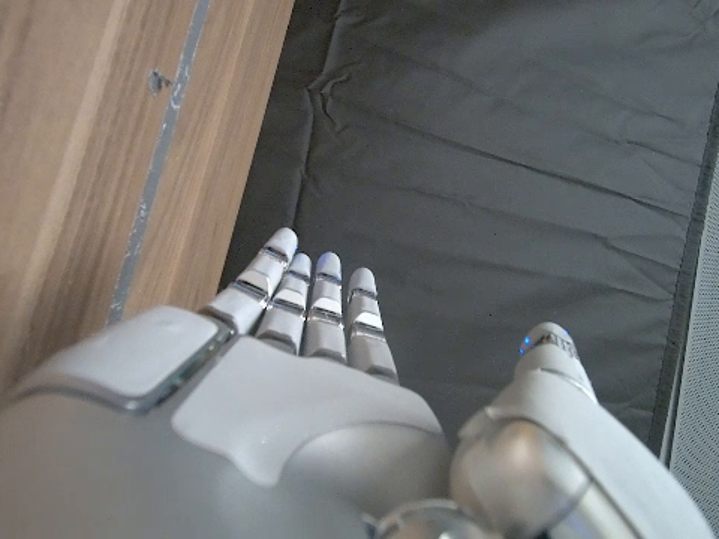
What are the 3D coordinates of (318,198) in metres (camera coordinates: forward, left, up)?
(0.536, 0.066, 0.104)

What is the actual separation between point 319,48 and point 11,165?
50.4cm

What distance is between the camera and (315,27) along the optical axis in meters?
0.544

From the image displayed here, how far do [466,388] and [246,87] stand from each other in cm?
53.5

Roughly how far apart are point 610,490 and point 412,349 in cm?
52.2

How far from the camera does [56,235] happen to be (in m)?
0.168

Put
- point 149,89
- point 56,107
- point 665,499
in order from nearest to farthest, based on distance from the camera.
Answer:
point 665,499, point 56,107, point 149,89

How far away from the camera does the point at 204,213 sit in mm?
368

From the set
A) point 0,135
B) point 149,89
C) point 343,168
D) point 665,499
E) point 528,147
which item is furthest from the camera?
point 528,147

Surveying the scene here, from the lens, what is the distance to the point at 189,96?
0.902 ft

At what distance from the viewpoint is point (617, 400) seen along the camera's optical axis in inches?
24.51

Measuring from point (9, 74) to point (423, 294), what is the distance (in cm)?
50.7

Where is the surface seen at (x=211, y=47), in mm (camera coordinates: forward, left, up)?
(293, 128, 177)

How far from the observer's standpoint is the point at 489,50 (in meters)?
0.595

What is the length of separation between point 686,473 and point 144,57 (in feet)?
5.014

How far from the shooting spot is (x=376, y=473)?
0.060 meters

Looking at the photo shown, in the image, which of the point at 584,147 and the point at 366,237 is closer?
the point at 366,237

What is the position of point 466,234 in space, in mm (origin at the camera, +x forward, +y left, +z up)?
(578, -185, 55)

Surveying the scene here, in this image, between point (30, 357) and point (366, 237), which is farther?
point (366, 237)

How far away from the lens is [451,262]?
57.2 cm

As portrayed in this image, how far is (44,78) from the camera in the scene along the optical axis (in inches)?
5.62

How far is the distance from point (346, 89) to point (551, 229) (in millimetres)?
425

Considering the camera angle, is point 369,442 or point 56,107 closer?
point 369,442
